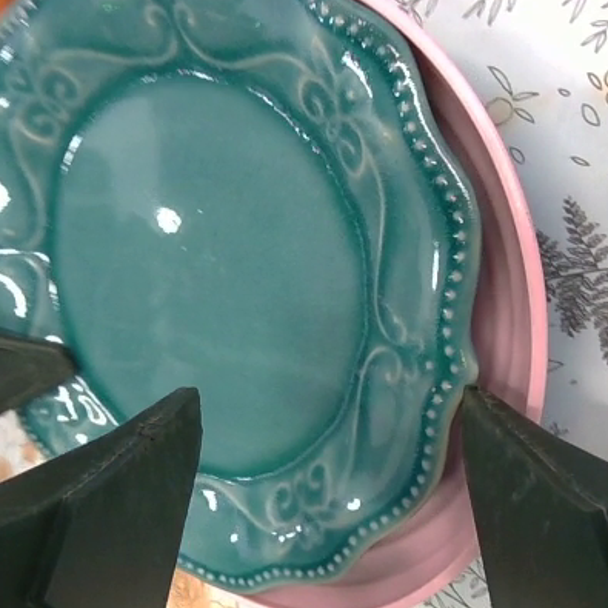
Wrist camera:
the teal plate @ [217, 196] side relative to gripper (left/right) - Left.
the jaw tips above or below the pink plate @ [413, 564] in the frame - Above.
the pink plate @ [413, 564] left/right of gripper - Right.
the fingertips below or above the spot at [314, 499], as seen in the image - Above.
